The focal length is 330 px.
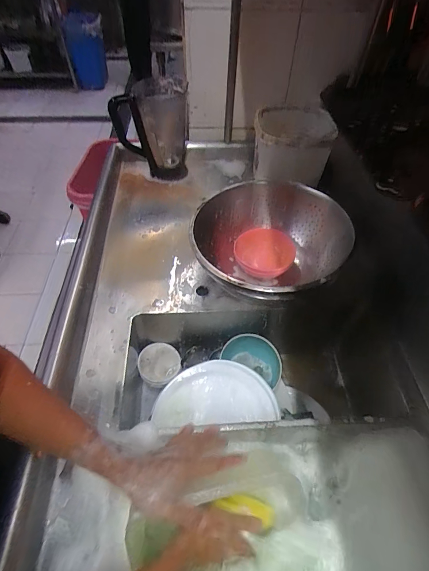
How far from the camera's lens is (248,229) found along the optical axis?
2.646ft

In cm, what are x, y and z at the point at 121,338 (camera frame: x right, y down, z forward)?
(-18.8, 10.7, 67.3)

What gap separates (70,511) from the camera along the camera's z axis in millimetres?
484

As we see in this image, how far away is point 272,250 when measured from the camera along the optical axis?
2.584ft

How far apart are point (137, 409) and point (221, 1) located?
101.2 centimetres

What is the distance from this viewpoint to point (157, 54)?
1874 mm

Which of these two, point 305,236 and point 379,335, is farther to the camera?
point 305,236

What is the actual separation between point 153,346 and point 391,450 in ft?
1.734

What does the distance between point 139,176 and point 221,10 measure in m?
0.478

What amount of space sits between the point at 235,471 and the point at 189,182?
31.65 inches

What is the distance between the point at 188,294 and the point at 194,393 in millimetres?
217

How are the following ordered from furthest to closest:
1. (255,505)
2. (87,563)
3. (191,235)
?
(191,235) > (255,505) > (87,563)

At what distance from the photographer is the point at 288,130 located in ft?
3.431

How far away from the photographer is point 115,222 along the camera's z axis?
35.49 inches

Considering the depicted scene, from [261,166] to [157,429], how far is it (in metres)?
0.766

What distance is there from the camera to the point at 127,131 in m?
0.908

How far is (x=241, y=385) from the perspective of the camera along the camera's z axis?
2.383 feet

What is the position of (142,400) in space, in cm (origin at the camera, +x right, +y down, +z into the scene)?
(-17.0, 27.0, 78.0)

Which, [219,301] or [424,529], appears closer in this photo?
[424,529]

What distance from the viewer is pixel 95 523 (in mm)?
470

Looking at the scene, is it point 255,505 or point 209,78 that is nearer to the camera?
point 255,505

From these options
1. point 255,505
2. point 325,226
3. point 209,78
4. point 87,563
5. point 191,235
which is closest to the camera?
point 87,563

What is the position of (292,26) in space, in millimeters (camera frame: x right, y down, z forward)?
(218, -719, 921)
